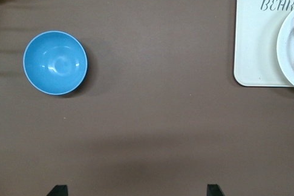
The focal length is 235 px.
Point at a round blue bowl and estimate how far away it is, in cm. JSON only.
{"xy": [55, 62], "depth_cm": 53.2}
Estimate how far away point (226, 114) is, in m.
0.57
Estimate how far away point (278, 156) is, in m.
0.58
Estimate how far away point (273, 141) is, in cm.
57.6
